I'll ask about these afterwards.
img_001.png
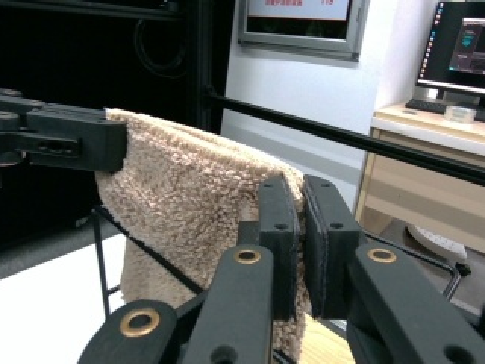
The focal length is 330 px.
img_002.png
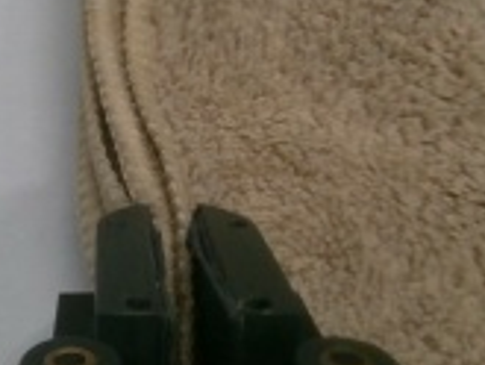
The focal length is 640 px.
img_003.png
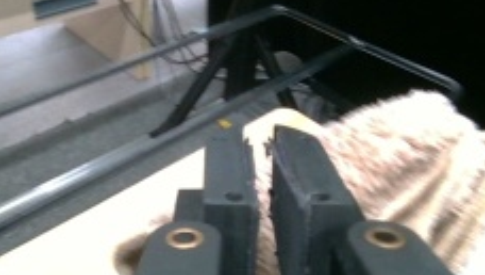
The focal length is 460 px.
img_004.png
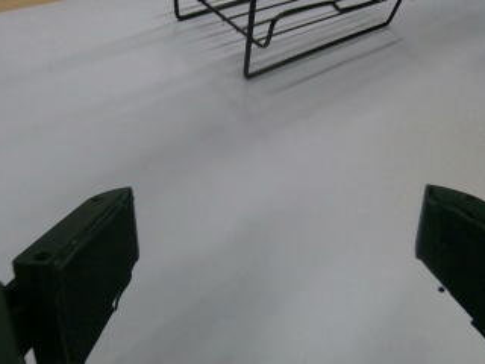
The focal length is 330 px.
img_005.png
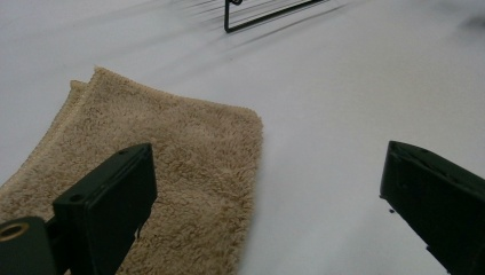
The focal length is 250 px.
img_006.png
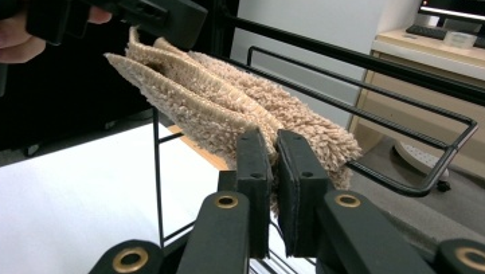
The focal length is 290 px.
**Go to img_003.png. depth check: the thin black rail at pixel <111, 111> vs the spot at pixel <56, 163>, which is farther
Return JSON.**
{"value": "thin black rail at pixel <111, 111>"}

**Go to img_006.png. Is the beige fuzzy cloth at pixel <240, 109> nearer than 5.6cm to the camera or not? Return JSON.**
{"value": false}

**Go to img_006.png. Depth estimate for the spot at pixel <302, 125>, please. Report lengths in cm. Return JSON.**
{"value_cm": 10.8}

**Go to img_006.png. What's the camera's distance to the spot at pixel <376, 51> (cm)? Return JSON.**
{"value_cm": 122.2}

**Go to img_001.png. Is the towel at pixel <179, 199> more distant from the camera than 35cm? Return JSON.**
{"value": false}

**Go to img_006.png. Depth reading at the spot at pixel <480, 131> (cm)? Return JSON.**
{"value_cm": 108.5}

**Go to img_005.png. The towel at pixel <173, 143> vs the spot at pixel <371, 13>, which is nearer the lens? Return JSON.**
{"value": "towel at pixel <173, 143>"}

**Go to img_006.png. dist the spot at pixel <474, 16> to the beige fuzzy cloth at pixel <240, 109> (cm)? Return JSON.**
{"value_cm": 164.6}

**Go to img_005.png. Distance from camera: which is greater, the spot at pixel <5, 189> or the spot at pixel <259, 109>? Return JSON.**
{"value": "spot at pixel <259, 109>"}

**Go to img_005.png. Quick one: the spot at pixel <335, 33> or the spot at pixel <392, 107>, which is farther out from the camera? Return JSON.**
{"value": "spot at pixel <335, 33>"}

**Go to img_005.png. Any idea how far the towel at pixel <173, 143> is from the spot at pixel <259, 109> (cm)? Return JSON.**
{"value_cm": 7.7}

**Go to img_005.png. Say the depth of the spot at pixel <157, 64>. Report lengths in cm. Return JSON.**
{"value_cm": 22.2}

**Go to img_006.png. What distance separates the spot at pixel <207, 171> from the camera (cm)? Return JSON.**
{"value_cm": 52.7}

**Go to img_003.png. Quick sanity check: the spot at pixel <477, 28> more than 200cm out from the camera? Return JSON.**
{"value": false}

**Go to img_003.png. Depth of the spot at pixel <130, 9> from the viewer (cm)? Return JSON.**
{"value_cm": 154.7}

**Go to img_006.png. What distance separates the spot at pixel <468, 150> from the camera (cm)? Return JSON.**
{"value_cm": 113.3}

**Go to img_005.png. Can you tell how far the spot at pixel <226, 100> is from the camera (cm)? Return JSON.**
{"value_cm": 20.3}

